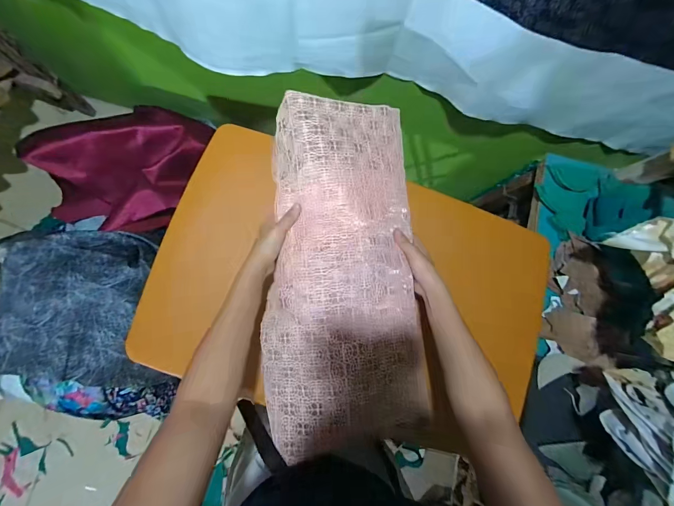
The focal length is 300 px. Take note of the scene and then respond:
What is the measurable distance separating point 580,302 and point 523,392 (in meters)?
0.290

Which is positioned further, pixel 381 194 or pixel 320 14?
pixel 320 14

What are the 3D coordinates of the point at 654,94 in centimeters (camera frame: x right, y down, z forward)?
(62.4, -31.2, 59.4)

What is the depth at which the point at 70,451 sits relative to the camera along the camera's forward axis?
45.77 inches

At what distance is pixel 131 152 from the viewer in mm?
1066

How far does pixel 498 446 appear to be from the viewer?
0.323 meters

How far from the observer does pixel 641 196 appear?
763mm

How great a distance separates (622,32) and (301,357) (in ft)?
2.378

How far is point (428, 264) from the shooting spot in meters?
0.499

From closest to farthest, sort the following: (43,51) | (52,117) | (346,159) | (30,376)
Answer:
(346,159)
(30,376)
(43,51)
(52,117)

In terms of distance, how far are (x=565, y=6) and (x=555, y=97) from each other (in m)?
0.229

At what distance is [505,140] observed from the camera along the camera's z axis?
97.3 cm

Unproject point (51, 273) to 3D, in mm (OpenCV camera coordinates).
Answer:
(-625, 46, 660)

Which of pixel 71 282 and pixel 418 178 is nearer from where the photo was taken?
pixel 71 282

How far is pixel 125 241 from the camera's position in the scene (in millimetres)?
774

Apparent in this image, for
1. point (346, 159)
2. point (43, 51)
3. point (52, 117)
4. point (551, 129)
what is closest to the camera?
point (346, 159)

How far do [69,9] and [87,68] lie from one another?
219 millimetres

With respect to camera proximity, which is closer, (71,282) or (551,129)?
(71,282)

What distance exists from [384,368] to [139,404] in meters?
0.623

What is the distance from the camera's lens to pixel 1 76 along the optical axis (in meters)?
1.017

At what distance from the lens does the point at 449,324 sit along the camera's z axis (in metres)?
0.453

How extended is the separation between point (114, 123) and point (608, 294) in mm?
1892

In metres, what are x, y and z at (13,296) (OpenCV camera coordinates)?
(-0.686, 0.092, 0.639)
